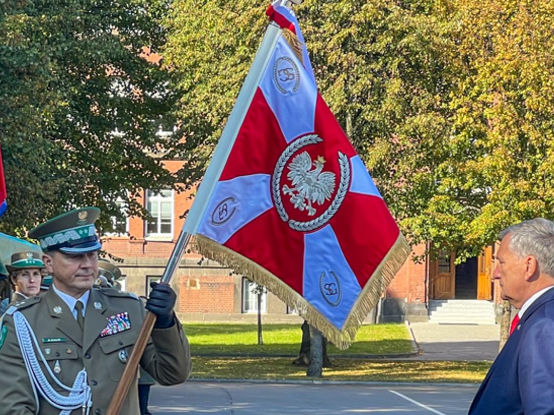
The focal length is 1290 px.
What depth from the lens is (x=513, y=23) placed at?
28117 mm

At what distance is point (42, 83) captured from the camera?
71.3 ft

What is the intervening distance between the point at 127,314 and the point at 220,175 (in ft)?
3.71

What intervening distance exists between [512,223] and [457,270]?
24250 millimetres

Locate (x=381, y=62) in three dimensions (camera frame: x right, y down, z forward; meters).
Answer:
(2.27, -3.15, 28.15)

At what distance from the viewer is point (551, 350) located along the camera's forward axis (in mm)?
4511

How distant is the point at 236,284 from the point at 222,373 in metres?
21.5

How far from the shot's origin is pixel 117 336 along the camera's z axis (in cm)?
515

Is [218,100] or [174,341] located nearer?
[174,341]

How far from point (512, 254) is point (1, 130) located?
1634cm

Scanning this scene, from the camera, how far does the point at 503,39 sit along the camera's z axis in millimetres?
27873

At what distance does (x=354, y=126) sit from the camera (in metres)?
29.0

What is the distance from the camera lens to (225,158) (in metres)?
6.14

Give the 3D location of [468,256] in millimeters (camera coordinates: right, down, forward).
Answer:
(4587, 1174, 31131)

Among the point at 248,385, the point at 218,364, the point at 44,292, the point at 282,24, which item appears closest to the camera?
the point at 44,292

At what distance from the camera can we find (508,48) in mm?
27845

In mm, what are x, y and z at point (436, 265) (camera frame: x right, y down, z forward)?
(6231, 2280, 50831)

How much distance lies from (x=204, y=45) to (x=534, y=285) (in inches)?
994

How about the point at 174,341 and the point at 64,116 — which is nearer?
the point at 174,341

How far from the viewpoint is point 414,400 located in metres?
22.0

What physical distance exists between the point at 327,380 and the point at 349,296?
21049mm

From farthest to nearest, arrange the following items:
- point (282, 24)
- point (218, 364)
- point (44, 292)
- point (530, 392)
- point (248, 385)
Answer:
1. point (218, 364)
2. point (248, 385)
3. point (282, 24)
4. point (44, 292)
5. point (530, 392)
